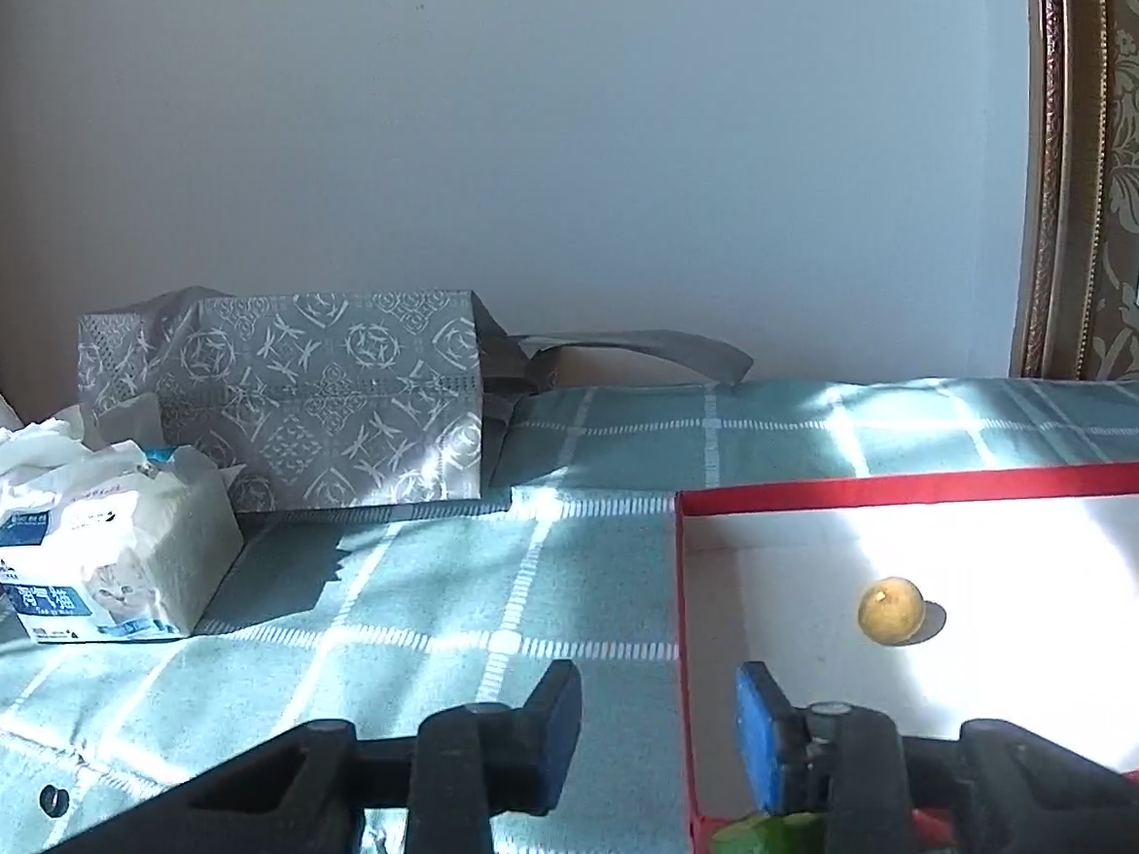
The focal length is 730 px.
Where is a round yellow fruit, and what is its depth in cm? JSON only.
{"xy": [892, 613], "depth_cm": 27.8}
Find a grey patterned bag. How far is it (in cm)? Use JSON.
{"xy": [341, 402], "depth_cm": 39.0}
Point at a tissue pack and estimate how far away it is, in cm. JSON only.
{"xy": [130, 555], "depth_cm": 27.6}
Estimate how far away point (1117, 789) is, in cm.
6.8
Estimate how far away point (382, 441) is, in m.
0.39
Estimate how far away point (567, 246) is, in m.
0.64
